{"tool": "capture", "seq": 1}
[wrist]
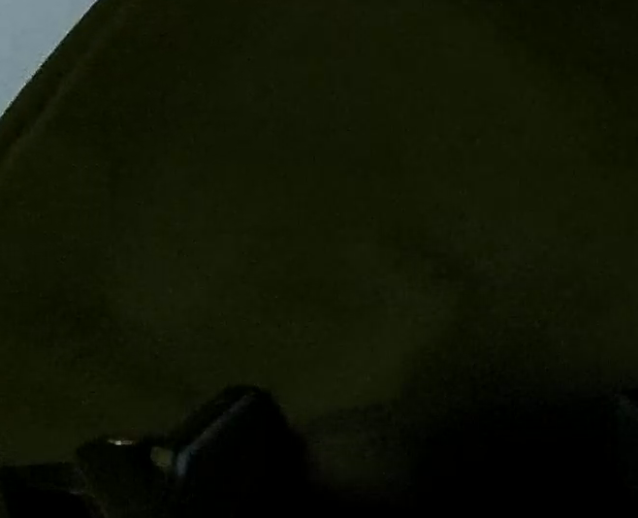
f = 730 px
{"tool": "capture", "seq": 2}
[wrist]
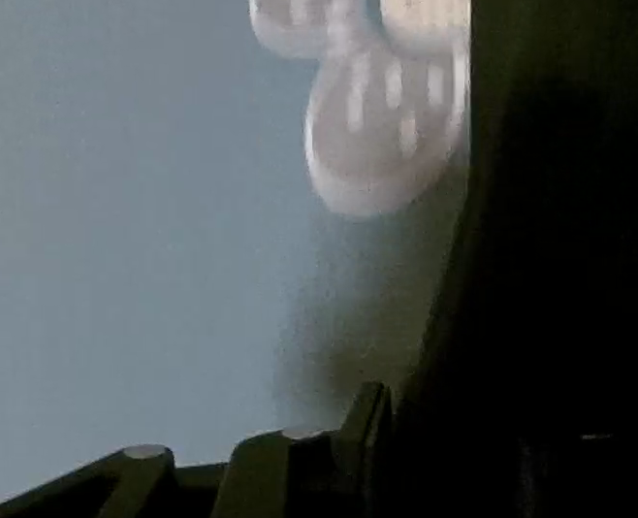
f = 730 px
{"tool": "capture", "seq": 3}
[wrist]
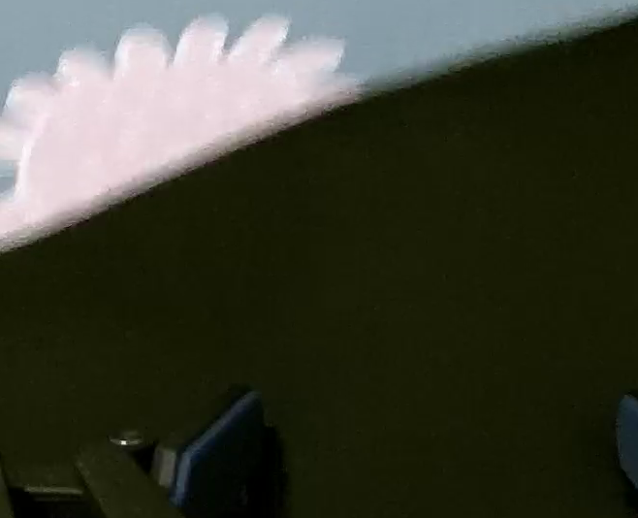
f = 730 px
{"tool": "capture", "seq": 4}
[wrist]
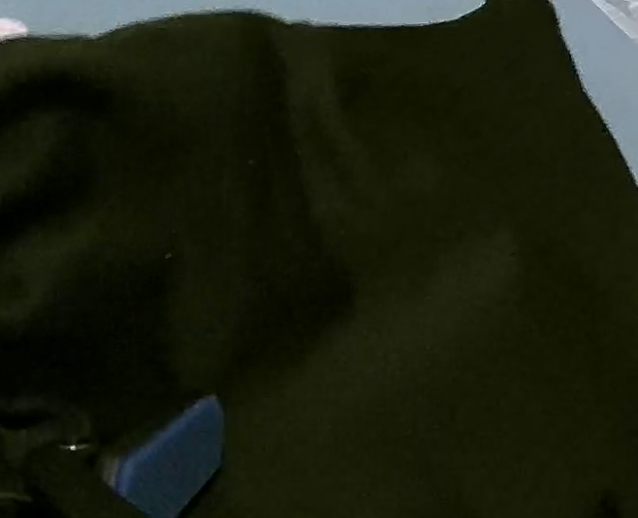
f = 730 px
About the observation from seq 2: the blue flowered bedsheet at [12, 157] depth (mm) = 285
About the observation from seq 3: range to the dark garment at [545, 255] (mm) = 184
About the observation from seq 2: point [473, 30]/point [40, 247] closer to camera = point [473, 30]
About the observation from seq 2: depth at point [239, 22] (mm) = 263
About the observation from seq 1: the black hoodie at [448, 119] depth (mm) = 154
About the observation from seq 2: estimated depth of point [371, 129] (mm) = 235
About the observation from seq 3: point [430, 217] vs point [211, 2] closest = point [430, 217]
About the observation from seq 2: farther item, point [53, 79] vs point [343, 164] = point [53, 79]
